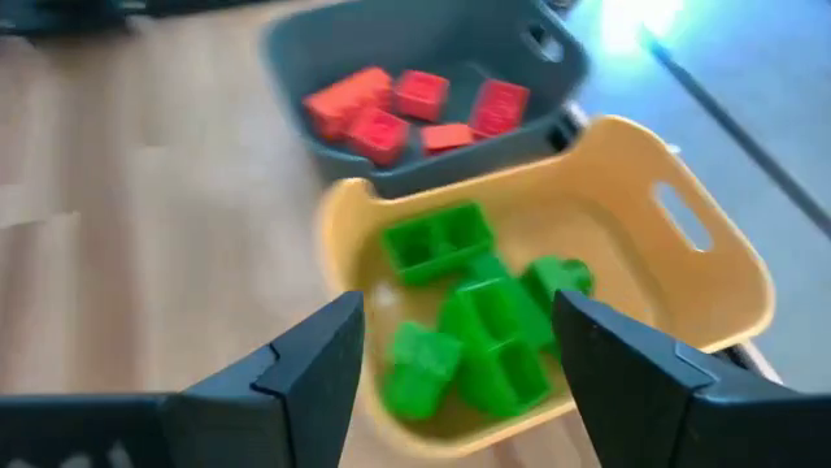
**Question:** teleop check: sideways distance from claw to the grey bin @ (x=539, y=52)? No need to be exact.
**Answer:** Approximately 3 inches right.

**Question:** The yellow bin @ (x=727, y=281) sideways from the fingers: how far? No need to be exact.
**Answer:** Should be 6 inches right.

**Question:** Distance from the jaw tips to the grey bin @ (x=539, y=52) along the approach axis? No need to be exact.
**Answer:** The grey bin @ (x=539, y=52) is 10 inches ahead.

**Question:** End effector frame, image vertical: up or down toward the grey bin @ (x=539, y=52)?
**Answer:** Should be up.

